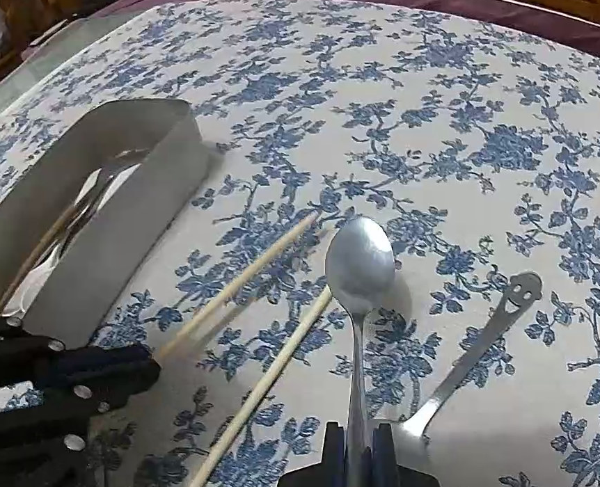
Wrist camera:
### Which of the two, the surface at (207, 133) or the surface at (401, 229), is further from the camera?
the surface at (207, 133)

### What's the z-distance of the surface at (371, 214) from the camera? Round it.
26 cm

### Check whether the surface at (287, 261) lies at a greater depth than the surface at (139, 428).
yes

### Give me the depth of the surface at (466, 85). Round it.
36 cm

